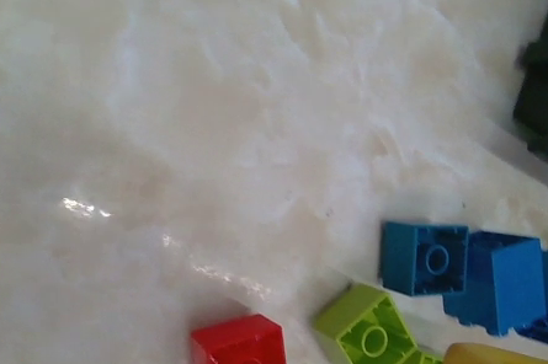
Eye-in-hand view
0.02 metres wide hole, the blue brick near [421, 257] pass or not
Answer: Nope
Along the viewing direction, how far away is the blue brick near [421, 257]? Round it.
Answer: 22 centimetres
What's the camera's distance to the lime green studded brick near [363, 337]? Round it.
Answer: 20 centimetres
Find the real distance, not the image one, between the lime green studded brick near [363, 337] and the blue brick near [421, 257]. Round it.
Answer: 5 centimetres
